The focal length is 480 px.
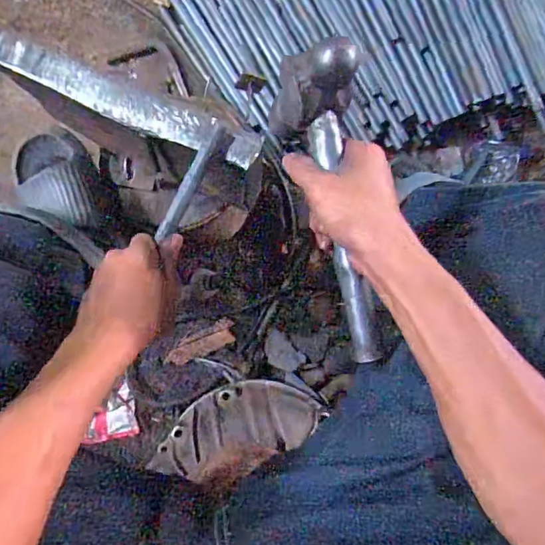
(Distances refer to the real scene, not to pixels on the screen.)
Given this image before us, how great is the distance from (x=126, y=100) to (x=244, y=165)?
139 millimetres

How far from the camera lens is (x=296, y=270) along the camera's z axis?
83.4 centimetres

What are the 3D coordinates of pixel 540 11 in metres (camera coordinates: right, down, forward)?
(0.435, -0.425, 0.779)

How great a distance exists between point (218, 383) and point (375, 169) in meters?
0.544

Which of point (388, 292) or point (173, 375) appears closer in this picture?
point (388, 292)

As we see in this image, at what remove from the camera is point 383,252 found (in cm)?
34.7

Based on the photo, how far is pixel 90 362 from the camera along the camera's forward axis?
12.86 inches

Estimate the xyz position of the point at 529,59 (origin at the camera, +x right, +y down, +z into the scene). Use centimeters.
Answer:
(41.3, -34.2, 77.0)

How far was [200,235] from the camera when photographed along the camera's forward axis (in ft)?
2.699

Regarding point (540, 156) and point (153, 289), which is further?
point (540, 156)

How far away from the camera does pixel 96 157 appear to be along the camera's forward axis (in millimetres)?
641

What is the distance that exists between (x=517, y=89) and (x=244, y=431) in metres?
0.684

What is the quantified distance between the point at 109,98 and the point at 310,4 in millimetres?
524

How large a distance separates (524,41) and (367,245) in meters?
0.647

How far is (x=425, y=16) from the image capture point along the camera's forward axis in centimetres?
80.7

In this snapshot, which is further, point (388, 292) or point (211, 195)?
point (211, 195)

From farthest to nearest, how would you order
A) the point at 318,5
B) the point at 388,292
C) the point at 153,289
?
the point at 318,5
the point at 153,289
the point at 388,292

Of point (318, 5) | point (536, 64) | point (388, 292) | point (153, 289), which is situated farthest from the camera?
point (318, 5)

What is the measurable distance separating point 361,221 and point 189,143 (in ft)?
0.697

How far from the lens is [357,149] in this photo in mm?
374

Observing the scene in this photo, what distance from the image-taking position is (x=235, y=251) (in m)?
0.827

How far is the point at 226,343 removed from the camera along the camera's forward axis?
0.823 metres

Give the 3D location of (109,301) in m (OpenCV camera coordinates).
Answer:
(-0.128, 0.023, 0.377)
